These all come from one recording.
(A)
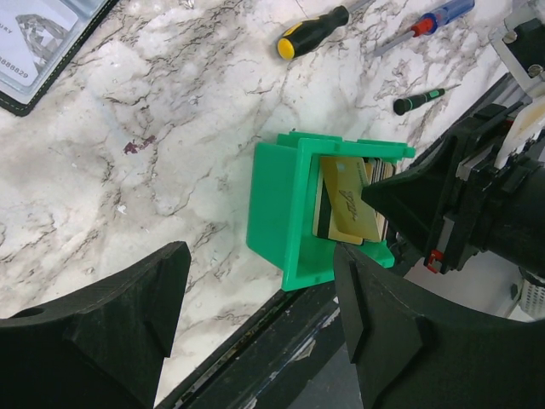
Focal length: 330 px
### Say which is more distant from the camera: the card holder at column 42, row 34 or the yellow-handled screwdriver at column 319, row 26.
The yellow-handled screwdriver is the farther one.

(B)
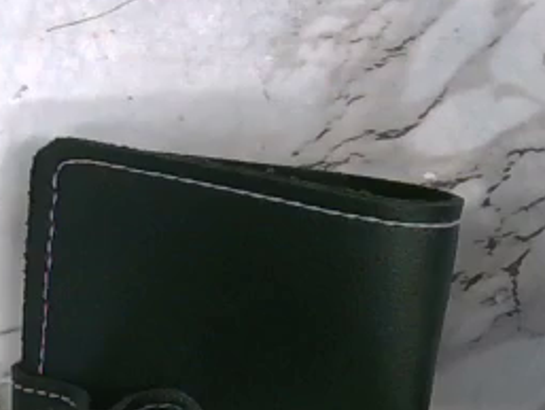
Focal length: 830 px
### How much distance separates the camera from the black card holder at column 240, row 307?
The black card holder at column 240, row 307 sits about 14.3 centimetres away.

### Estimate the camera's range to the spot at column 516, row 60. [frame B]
The spot at column 516, row 60 sits about 18.6 centimetres away.

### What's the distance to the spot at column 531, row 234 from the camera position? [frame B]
It's about 19.5 centimetres away.

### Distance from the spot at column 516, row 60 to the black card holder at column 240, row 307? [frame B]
About 8.4 centimetres.

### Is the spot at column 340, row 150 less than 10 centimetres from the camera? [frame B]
Nope

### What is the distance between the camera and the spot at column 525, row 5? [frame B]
About 18.4 centimetres.

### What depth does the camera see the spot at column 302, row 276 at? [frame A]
Approximately 27.2 centimetres.

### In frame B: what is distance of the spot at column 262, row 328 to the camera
Maybe 14.3 centimetres.

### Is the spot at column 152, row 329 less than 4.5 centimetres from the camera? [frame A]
Nope

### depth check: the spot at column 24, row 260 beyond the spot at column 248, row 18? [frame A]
Nope

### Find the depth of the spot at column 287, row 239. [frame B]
About 13.9 centimetres from the camera.

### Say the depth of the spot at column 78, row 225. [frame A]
It's roughly 23.9 centimetres from the lens.

